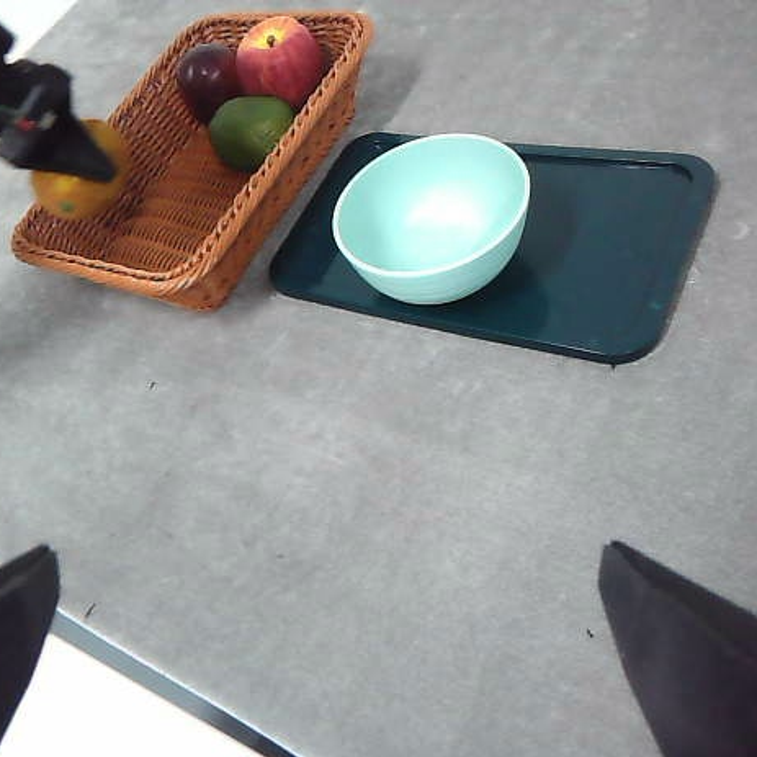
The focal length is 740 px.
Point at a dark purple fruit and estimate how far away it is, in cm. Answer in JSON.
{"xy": [208, 72], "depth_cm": 59.5}
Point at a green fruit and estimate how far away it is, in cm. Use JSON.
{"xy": [249, 126], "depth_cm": 55.5}
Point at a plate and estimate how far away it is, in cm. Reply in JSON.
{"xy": [609, 264], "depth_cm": 45.0}
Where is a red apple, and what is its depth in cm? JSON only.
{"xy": [280, 59], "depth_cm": 56.2}
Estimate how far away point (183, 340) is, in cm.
53.0
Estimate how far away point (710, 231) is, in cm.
44.5
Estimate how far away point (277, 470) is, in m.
0.445
